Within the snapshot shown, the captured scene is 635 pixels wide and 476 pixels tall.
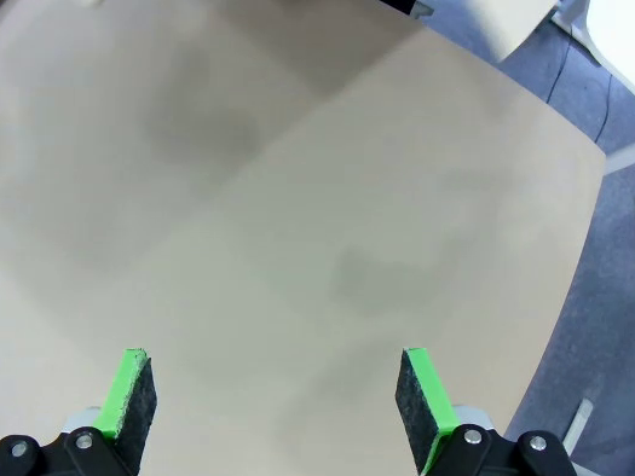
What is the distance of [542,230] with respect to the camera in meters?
0.406

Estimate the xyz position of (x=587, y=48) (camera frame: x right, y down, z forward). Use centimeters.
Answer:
(120.0, -84.7, 155.7)

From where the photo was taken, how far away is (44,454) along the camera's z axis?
8.3cm

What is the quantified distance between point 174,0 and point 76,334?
13.36 inches

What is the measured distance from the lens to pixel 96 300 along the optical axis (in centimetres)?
34.6

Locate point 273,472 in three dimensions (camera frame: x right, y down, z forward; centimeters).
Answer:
(-3.7, 20.5, 34.2)

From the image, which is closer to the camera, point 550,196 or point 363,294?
point 363,294

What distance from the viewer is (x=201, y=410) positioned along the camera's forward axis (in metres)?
0.344

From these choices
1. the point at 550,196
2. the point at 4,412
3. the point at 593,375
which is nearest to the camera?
the point at 4,412

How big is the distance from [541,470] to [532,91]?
5.610 feet

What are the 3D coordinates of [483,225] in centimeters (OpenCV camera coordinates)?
(15.8, -1.3, 39.7)

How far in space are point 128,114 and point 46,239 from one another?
0.455 feet

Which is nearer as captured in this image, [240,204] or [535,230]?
[240,204]

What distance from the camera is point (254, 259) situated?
1.206ft

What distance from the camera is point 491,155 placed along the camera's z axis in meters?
0.409

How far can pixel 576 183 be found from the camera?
1.378 ft

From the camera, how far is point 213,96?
1.256ft

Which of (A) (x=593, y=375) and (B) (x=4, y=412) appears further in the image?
(A) (x=593, y=375)

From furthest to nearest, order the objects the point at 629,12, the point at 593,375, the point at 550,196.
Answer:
the point at 593,375
the point at 629,12
the point at 550,196

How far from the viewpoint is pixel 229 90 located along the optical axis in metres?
0.385

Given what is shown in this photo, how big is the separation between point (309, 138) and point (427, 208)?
125 mm

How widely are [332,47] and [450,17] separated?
1355 millimetres

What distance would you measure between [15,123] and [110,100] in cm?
10.7
